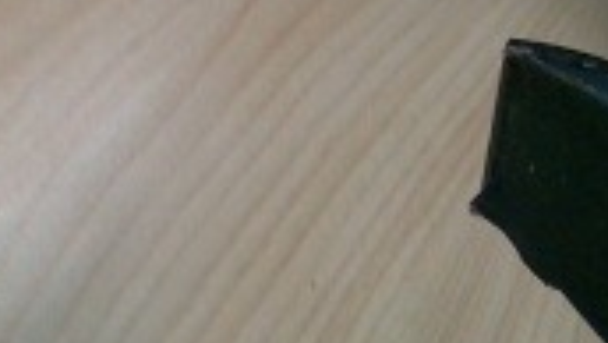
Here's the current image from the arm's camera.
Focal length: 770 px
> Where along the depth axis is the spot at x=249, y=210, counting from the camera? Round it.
It's roughly 0.19 meters from the lens.
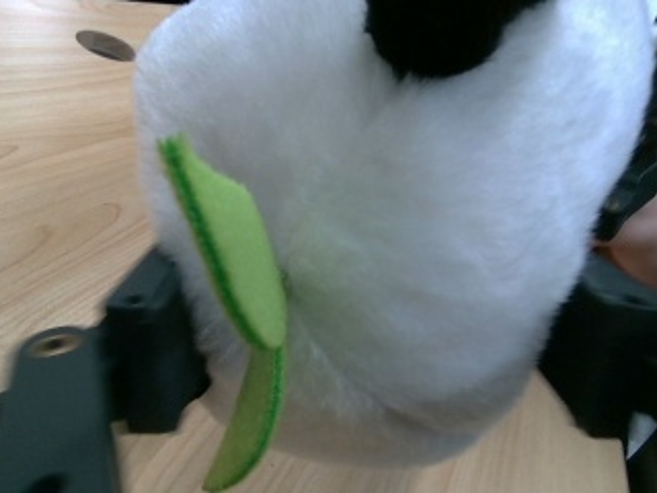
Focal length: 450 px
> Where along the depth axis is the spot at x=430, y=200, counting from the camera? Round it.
It's roughly 0.07 meters from the lens.
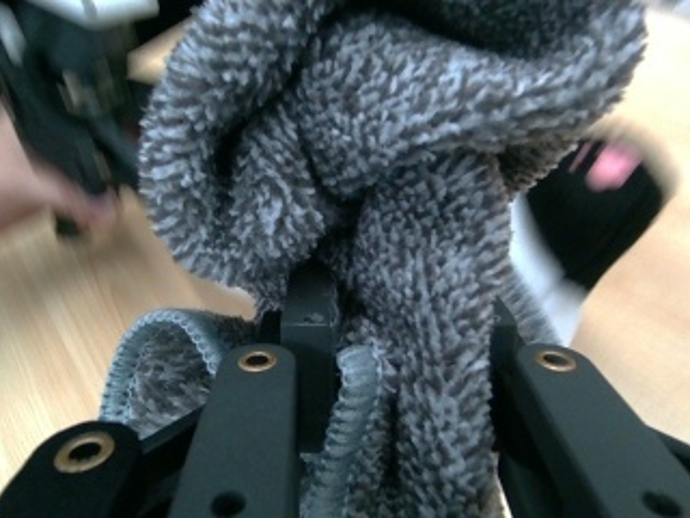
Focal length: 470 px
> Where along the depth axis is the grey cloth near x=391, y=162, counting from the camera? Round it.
It's roughly 0.07 meters from the lens.
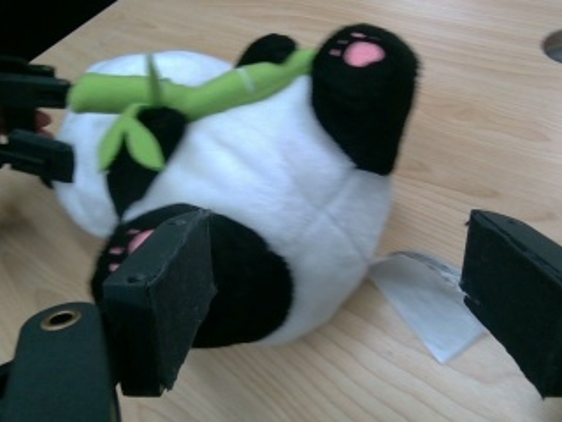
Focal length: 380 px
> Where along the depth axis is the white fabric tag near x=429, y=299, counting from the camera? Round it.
It's roughly 0.21 meters from the lens.
